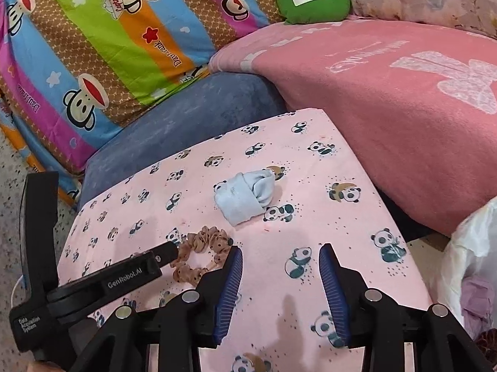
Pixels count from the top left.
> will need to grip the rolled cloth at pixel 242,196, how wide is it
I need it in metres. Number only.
0.067
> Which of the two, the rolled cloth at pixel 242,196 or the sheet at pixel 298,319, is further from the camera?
rolled cloth
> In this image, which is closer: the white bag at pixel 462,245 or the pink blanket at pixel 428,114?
white bag
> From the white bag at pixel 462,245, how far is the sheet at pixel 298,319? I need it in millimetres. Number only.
153
